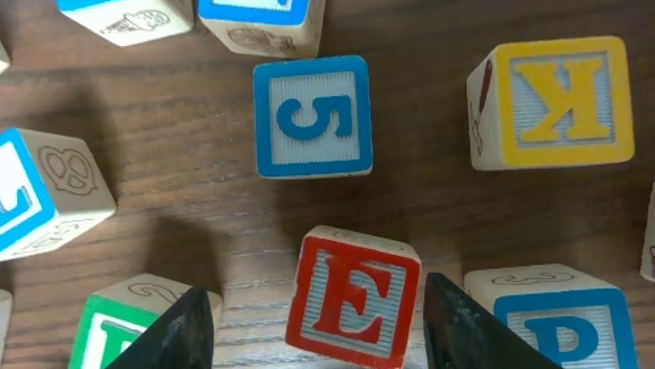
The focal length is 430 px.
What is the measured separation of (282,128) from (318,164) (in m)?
0.013

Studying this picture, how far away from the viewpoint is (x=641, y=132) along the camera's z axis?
13.1 cm

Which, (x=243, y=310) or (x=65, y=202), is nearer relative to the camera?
(x=65, y=202)

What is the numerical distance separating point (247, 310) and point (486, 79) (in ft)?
0.330

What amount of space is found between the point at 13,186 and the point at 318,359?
4.11 inches

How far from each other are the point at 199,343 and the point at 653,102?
5.65 inches

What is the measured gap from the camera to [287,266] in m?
0.140

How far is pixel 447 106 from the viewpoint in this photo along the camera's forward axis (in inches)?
5.35

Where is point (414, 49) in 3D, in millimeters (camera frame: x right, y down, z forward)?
(28, -44, 137)

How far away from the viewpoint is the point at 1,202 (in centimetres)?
11.7

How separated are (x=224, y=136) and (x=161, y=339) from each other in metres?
0.082

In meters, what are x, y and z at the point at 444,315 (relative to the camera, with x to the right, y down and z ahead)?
(0.024, 0.027, 0.090)

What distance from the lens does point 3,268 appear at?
0.149m

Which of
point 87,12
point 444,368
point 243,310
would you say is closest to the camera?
point 444,368

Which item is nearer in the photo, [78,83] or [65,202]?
[65,202]

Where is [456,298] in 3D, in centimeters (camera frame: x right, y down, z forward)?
(2.5, 2.2, 8.5)

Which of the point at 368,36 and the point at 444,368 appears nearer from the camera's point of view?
the point at 444,368

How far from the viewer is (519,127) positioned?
0.104m

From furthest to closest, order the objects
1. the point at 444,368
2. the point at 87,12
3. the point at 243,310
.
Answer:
1. the point at 243,310
2. the point at 87,12
3. the point at 444,368

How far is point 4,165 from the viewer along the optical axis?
117 millimetres

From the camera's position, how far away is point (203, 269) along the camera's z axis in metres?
0.142

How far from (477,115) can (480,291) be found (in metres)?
0.049

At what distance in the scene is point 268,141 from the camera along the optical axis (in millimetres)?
110
